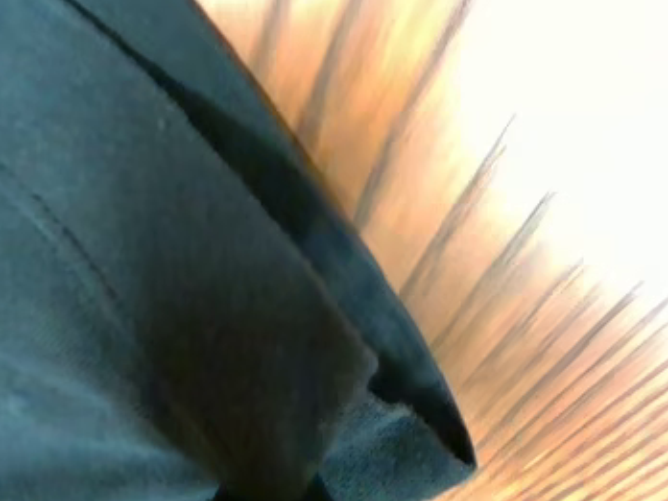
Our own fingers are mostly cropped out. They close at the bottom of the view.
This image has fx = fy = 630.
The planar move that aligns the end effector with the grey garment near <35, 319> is 36 mm to the left and 24 mm up.
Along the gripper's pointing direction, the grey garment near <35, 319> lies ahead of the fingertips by 12 mm.
